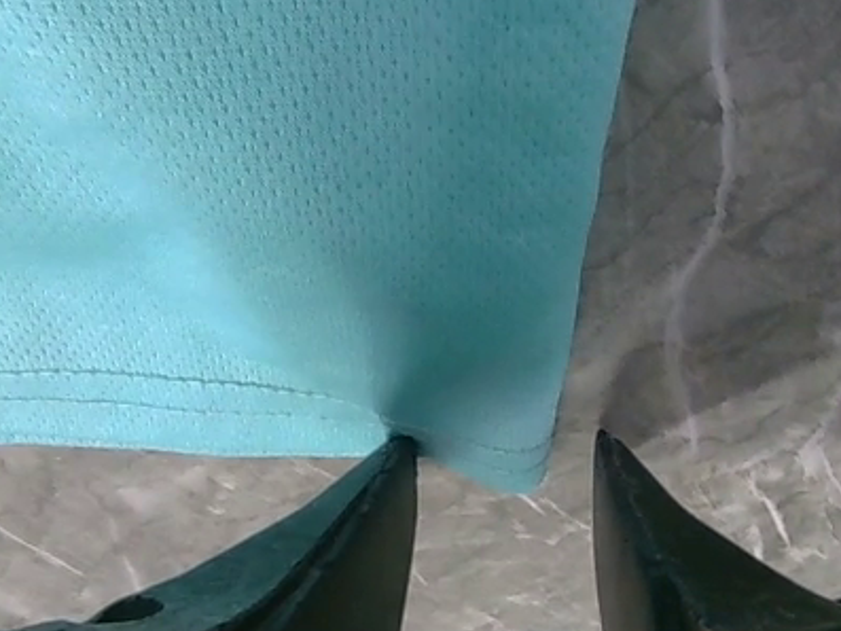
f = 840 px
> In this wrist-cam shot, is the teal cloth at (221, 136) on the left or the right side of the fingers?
left
